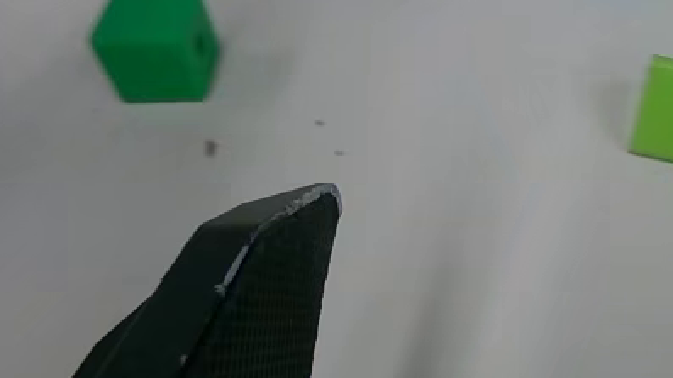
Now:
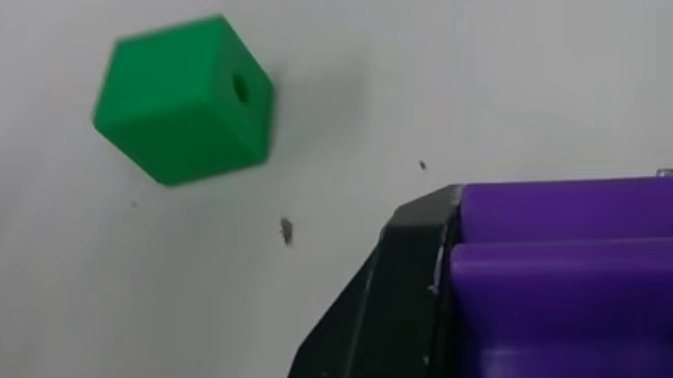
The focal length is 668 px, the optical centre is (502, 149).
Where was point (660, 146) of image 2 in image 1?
[480, 142]
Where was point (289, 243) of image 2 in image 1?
[210, 157]
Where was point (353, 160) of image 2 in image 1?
[270, 111]
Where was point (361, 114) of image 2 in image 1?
[283, 82]
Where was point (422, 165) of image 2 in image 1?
[319, 124]
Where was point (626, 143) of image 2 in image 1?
[459, 136]
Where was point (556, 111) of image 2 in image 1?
[419, 107]
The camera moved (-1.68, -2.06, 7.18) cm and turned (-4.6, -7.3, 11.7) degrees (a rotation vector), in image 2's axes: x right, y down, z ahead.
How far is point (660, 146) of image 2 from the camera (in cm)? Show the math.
Same point in image 1: (480, 142)
Lens distortion: small
Corrected for the turn = (480, 142) rotated by (4.6, 7.3, -11.7) degrees = (558, 84)
Shift in x = 558 − 660 = -102 px
Pixels from centre = 558 − 502 = 56 px
Depth = (focal length × move right − pixels from centre × move ahead) / shift = (668 × (-1.68) − 56 × 7.18) / (-102) = (-1122.24 − 402.08) / (-102) = -1524.32 / (-102) = 14.9 cm
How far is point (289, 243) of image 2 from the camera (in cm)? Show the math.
Same point in image 1: (210, 157)
Lens distortion: small
Corrected for the turn = (210, 157) rotated by (4.6, 7.3, -11.7) degrees = (308, 152)
Shift in y = 152 − 243 = -91 px
Pixels from centre = 152 − 149 = 3 px
Depth = (focal length × move down − pixels from centre × move ahead) / shift = (668 × (-2.06) − 3 × 7.18) / (-91) = (-1376.08 − 21.54) / (-91) = -1397.62 / (-91) = 15.4 cm
